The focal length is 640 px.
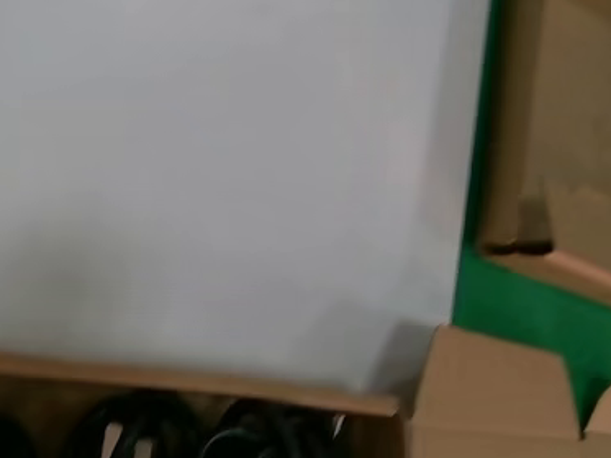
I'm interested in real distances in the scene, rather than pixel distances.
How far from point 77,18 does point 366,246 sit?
186mm

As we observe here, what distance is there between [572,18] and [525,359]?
0.820 feet

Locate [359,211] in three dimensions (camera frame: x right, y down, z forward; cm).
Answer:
(2.8, -0.9, 35.2)

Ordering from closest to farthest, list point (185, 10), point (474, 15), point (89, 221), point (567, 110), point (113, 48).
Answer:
point (89, 221) < point (113, 48) < point (185, 10) < point (474, 15) < point (567, 110)

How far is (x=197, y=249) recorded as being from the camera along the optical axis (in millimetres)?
307

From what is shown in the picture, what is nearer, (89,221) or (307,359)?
(89,221)

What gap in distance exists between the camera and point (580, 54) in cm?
46.8

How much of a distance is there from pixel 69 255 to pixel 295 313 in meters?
0.114

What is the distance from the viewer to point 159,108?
31.2cm

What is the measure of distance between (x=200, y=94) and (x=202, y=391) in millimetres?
155

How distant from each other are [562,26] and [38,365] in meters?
0.410

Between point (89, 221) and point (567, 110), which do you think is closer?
point (89, 221)

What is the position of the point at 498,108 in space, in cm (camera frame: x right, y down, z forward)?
(11.4, -7.2, 40.1)

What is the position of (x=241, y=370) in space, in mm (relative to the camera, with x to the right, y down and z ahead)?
(-31, 68, 304)

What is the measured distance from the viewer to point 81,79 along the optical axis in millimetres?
298

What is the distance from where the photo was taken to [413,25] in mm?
396

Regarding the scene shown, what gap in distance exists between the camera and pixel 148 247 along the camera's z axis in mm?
296

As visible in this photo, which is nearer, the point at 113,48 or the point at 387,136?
the point at 113,48

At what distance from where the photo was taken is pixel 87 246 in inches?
11.14

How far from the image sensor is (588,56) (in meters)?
0.471

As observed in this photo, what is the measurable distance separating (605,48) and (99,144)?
0.370 meters

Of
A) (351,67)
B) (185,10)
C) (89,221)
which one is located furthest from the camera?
(351,67)

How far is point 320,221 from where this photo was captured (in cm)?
34.0
